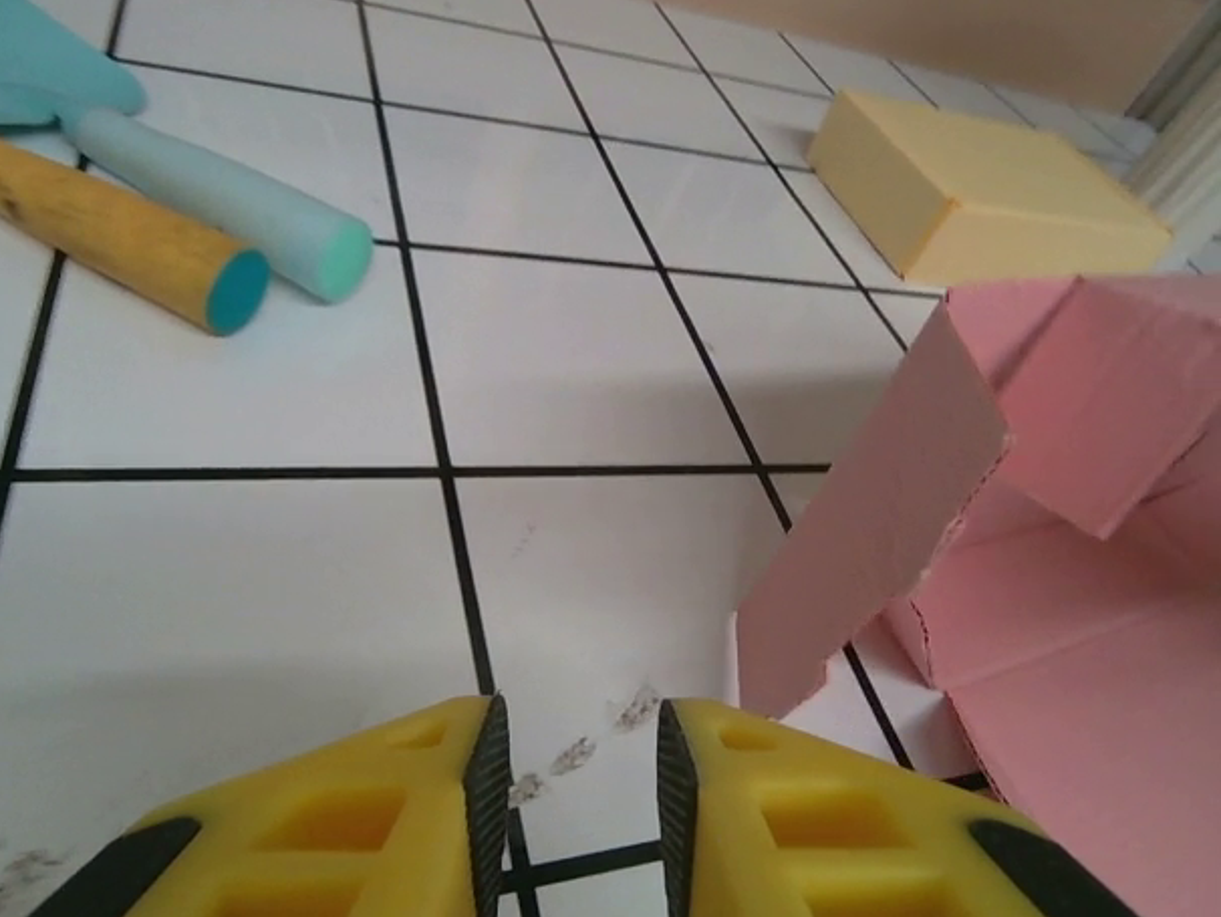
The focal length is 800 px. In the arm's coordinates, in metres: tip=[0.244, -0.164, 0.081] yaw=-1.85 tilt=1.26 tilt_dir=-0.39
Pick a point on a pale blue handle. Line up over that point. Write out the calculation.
Pale blue handle: pixel (319, 246)
Going straight down, the gripper lands at: (458, 906)
Error right in the picture ≈ -0.061 m
Error up in the picture ≈ 0.153 m
Picture right, in the arm's axes = (cos(yaw), sin(yaw)) = (cos(-1.85), sin(-1.85)) = (-0.276, -0.961)
Picture up, in the arm's axes = (-sin(yaw), cos(yaw)) = (0.961, -0.276)
Move = error right * picture right + error up * picture up = -0.061 * (-0.276, -0.961) + 0.153 * (0.961, -0.276) = (0.164, 0.016) m
Goal = tip + move = (0.244, -0.164) + (0.164, 0.016) = (0.408, -0.148) m
Distance to move = sqrt(0.164^2 + 0.016^2) = 0.165 m
Lined up before the move (within 0.02 m)? 0.165 >= 0.02, so no
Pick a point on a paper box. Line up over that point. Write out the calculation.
Paper box: pixel (964, 198)
Going straight down, the gripper lands at: (458, 906)
Error right in the picture ≈ 0.183 m
Error up in the picture ≈ 0.275 m
Picture right, in the arm's axes = (cos(yaw), sin(yaw)) = (cos(-1.85), sin(-1.85)) = (-0.276, -0.961)
Picture up, in the arm's axes = (-sin(yaw), cos(yaw)) = (0.961, -0.276)
Move = error right * picture right + error up * picture up = 0.183 * (-0.276, -0.961) + 0.275 * (0.961, -0.276) = (0.214, -0.252) m
Goal = tip + move = (0.244, -0.164) + (0.214, -0.252) = (0.458, -0.416) m
Distance to move = sqrt(0.214^2 + (-0.252)^2) = 0.331 m
Lined up before the move (within 0.02 m)? 0.331 >= 0.02, so no
